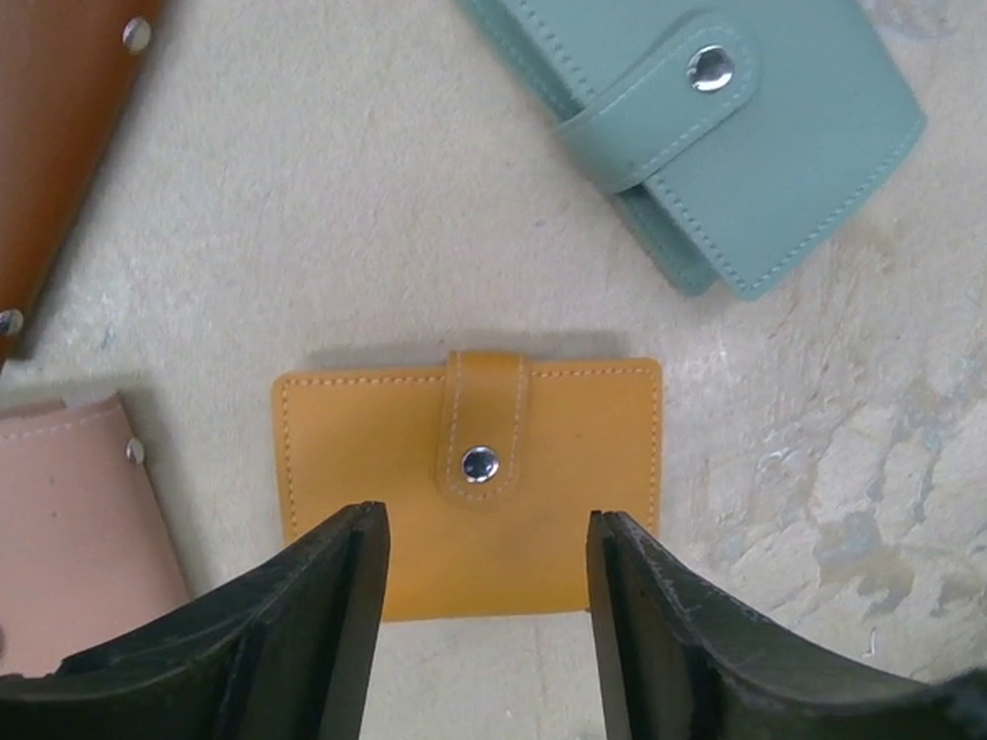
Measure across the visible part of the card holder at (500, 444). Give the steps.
True span ≈ 10.3 cm
Edge pixels: (280, 494), (659, 475)
Span in the image = sqrt((659 - 280)^2 + (494 - 475)^2) = 379 px
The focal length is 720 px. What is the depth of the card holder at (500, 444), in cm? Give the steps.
Distance = focal length * true span / span in the image = 720 * 10.3 / 379 = 19.6 cm
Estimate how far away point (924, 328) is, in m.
0.228
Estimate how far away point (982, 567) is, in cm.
26.2
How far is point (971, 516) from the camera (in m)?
0.254
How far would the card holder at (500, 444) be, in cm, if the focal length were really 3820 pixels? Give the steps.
Distance = focal length * true span / span in the image = 3820 * 10.3 / 379 = 103.8 cm
